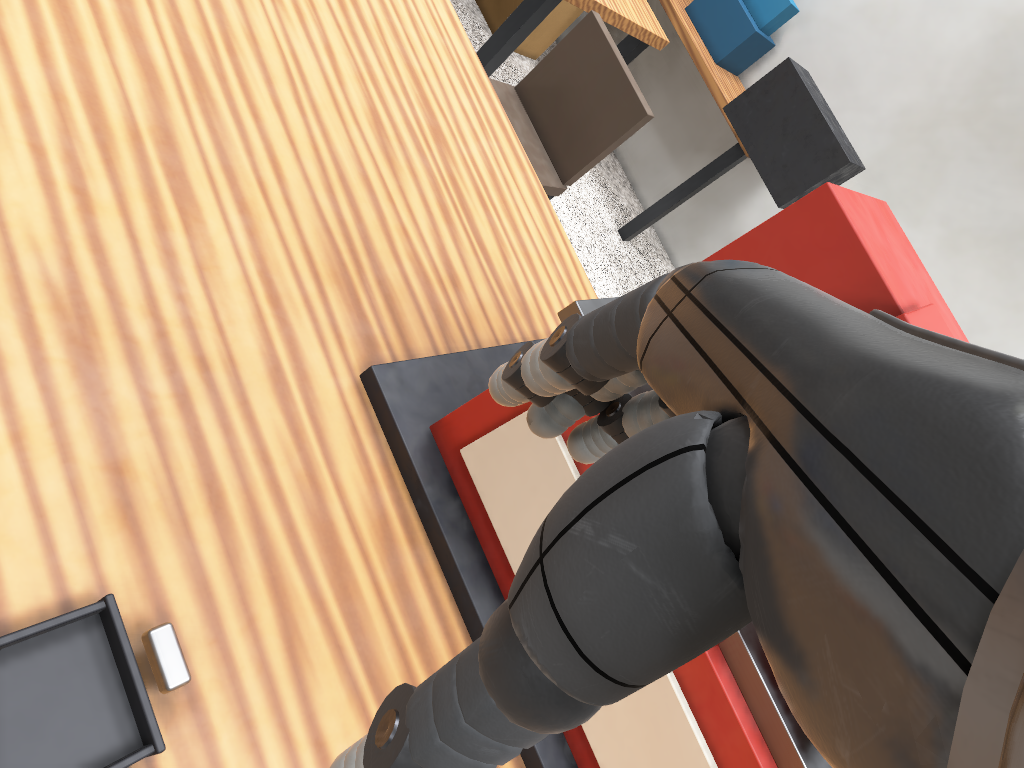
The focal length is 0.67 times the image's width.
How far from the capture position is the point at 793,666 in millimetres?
63

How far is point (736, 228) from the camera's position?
334.4 cm

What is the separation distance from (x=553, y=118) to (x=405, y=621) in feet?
5.490

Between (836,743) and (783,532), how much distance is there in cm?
1.8

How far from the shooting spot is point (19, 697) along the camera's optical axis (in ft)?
1.420

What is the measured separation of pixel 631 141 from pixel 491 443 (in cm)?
327.1

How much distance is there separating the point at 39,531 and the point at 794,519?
557 millimetres

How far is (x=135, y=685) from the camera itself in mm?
461

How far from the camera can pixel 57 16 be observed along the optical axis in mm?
679

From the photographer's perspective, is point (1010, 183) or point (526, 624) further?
point (1010, 183)

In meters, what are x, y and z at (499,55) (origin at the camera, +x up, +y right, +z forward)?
(1.057, -0.040, 2.238)

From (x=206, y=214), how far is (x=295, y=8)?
428 mm

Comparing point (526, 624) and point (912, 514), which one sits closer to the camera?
point (912, 514)

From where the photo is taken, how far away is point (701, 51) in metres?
2.941

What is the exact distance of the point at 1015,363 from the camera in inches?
2.62

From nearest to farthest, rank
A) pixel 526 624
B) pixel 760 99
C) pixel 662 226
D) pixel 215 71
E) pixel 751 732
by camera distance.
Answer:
pixel 526 624 → pixel 751 732 → pixel 215 71 → pixel 760 99 → pixel 662 226

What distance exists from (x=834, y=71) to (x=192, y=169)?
3.070 m

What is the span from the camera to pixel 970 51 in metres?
2.700

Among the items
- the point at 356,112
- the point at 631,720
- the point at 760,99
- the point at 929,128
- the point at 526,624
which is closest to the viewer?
the point at 526,624

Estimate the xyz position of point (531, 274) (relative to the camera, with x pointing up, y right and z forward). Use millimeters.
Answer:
(169, 30, 1076)

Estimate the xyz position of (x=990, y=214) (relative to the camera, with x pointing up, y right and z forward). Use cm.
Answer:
(66.6, 188.0, 273.4)

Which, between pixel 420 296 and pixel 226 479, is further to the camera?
pixel 420 296

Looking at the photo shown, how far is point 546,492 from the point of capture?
0.652 m
